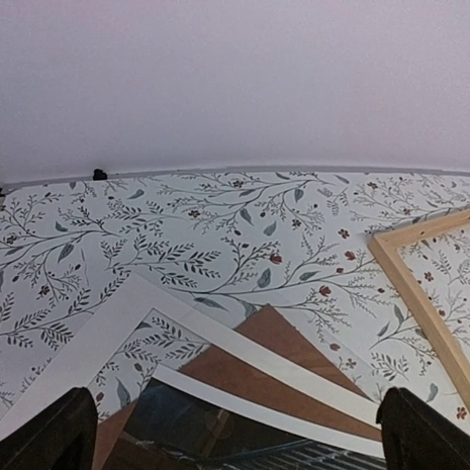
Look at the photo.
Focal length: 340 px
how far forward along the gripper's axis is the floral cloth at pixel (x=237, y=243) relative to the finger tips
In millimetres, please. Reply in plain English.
The floral cloth at pixel (x=237, y=243): 335 mm.
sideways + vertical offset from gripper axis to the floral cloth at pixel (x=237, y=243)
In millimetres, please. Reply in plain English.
It's 2 mm left and 109 mm down in the gripper's frame.
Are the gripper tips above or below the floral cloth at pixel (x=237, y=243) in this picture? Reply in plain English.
In the picture, the gripper tips are below the floral cloth at pixel (x=237, y=243).
